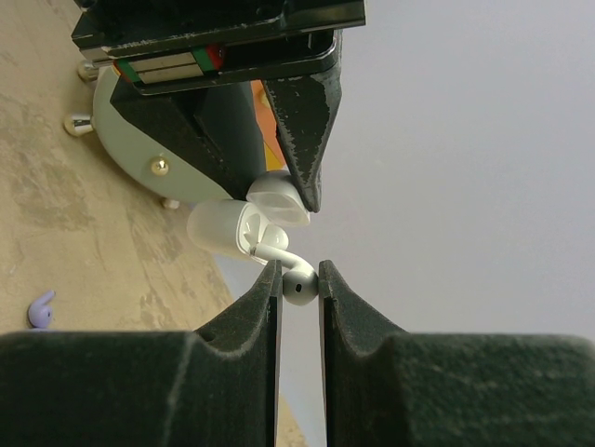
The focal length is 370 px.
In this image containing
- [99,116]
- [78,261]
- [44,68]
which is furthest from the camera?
[44,68]

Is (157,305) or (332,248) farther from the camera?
(332,248)

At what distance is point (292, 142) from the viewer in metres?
0.12

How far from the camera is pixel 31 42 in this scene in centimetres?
41.1

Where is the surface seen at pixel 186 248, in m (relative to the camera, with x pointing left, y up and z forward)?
(0.167, -0.028, 0.518)

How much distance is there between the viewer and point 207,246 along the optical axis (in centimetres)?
14.7

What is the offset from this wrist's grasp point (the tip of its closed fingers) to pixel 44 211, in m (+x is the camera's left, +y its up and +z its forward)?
(0.226, 0.030, 0.166)

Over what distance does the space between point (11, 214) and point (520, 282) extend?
0.62 metres

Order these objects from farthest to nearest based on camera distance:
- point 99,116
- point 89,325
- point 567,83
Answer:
point 567,83
point 99,116
point 89,325

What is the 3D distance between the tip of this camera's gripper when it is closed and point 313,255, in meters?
0.45

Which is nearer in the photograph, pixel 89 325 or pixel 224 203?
pixel 224 203

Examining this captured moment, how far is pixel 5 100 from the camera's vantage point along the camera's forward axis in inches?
13.19

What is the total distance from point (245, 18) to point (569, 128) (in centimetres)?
60.3

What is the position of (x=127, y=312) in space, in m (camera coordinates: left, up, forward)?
(0.171, -0.081, 0.352)

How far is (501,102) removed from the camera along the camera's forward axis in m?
0.54

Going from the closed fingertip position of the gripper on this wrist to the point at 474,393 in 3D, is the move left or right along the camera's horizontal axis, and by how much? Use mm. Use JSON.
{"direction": "right", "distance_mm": 16}

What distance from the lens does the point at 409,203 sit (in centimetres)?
56.7

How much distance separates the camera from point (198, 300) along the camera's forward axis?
1.580 ft

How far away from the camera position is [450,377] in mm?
32

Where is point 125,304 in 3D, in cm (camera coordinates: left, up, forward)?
(17.4, -7.4, 35.4)

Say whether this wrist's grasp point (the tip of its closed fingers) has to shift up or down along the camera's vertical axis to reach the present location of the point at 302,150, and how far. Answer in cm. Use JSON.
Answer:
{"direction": "up", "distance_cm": 4.2}

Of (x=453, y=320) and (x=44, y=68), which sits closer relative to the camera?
(x=44, y=68)

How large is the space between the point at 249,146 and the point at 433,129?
474 mm

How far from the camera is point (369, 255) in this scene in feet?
1.90

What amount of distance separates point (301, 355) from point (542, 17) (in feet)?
2.06

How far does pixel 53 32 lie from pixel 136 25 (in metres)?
0.51

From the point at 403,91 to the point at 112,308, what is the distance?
0.49 m
